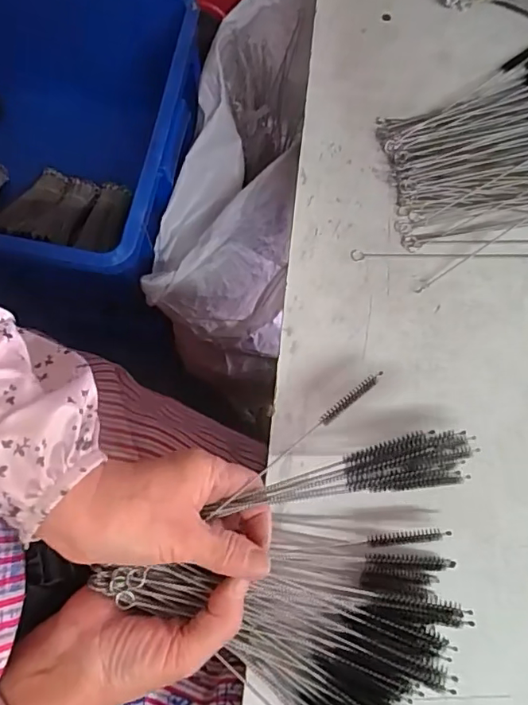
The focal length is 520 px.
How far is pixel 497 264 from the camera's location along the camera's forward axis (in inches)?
15.68

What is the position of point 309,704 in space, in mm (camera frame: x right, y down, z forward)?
(27, 206, 305)

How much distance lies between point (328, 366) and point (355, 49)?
29.2 centimetres

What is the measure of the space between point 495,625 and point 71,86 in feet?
3.08

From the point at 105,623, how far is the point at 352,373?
22.1 centimetres

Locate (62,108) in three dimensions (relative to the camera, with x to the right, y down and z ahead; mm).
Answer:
(-348, -422, 904)

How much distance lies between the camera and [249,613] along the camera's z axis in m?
0.31

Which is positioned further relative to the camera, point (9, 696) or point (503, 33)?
point (503, 33)

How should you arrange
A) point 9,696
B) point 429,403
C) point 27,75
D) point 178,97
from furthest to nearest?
point 27,75
point 178,97
point 429,403
point 9,696

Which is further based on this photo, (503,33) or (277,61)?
(277,61)

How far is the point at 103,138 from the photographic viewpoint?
915 mm

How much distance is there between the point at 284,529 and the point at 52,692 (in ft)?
0.50

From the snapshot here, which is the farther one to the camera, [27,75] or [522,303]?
[27,75]

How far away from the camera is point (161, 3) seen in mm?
690

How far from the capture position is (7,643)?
0.28m

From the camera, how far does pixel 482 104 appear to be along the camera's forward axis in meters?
0.42

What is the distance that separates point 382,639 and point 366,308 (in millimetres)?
220

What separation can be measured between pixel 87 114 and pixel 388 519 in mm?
850

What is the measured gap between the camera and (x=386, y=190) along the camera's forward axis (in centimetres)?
41.7

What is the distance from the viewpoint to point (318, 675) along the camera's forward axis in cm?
30.5

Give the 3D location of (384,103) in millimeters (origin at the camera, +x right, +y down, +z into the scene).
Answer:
(104, -213, 437)

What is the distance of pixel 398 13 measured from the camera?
0.46 meters

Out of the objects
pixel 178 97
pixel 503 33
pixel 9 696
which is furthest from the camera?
pixel 178 97
